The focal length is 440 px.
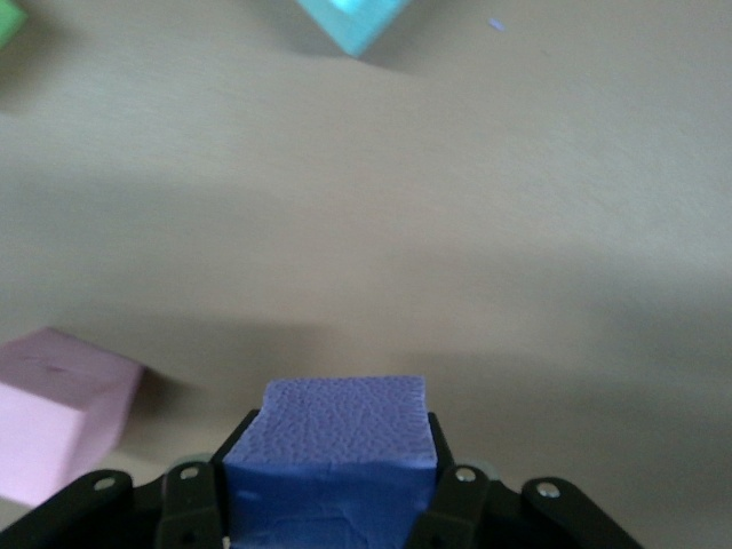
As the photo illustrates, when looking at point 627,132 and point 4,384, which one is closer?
point 4,384

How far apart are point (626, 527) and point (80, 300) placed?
1.217 ft

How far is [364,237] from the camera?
0.25 meters

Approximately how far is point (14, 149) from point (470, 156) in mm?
253

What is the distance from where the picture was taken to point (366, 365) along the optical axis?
267mm

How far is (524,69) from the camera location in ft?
0.77

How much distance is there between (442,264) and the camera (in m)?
0.26

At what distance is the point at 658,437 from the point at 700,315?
8.0 cm

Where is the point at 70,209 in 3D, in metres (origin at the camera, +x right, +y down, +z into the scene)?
(-0.171, -0.040, 0.250)

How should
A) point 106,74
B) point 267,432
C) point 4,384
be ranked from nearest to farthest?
1. point 267,432
2. point 4,384
3. point 106,74

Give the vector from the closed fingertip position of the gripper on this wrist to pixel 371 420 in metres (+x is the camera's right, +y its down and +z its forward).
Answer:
(0.011, -0.018, -0.024)

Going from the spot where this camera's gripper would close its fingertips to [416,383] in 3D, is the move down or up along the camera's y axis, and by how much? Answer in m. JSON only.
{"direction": "up", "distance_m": 0.023}

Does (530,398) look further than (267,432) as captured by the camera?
Yes

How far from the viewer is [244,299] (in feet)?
0.85

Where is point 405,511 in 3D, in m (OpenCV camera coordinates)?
(0.010, 0.062, 0.118)

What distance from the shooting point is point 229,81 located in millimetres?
237

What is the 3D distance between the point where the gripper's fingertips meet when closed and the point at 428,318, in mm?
114

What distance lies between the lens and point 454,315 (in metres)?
0.26

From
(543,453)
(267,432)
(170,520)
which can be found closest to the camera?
(170,520)

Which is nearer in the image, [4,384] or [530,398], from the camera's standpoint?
[4,384]

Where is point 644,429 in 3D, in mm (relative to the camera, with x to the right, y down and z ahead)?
(171, 93, 273)

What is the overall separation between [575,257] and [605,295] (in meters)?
0.03

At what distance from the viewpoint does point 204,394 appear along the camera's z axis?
27.1 cm

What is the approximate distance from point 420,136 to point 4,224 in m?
0.24

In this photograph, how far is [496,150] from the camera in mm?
243

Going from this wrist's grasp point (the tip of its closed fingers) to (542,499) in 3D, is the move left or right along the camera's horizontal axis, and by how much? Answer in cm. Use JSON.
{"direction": "right", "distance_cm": 5.1}

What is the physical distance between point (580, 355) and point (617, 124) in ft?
0.44
